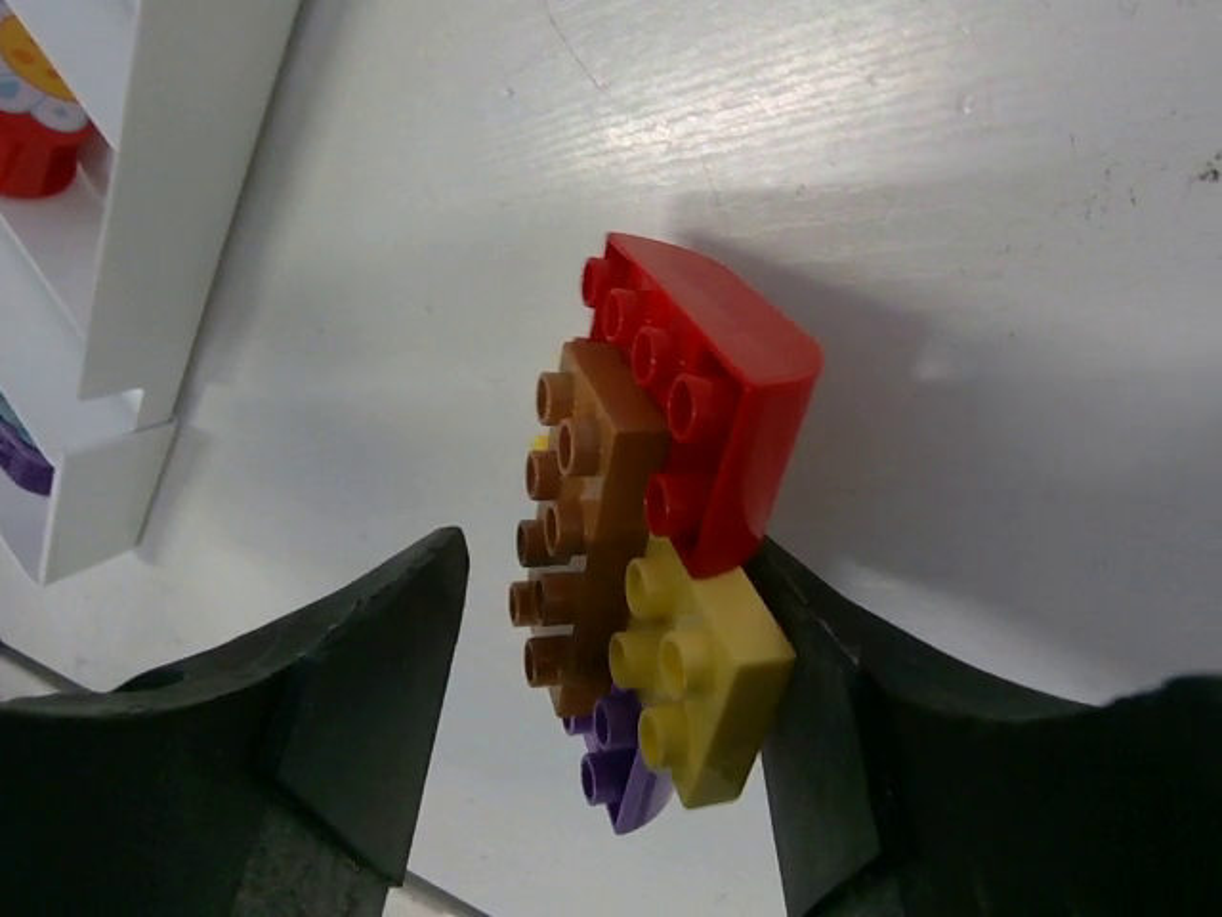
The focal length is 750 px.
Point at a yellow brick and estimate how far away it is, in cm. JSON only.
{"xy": [701, 650], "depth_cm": 10.3}
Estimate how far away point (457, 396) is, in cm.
20.5
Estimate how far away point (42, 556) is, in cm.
33.1
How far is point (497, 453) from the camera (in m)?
0.204
